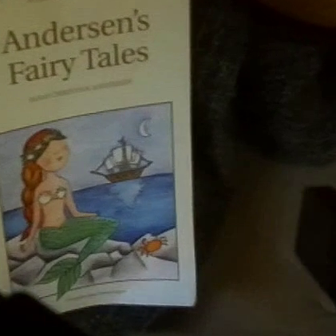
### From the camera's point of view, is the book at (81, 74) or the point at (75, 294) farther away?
the point at (75, 294)

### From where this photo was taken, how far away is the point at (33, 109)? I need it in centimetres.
30.3 centimetres

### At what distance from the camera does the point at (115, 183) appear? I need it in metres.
0.340 metres

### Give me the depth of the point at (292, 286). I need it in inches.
18.8 inches

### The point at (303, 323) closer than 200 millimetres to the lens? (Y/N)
N

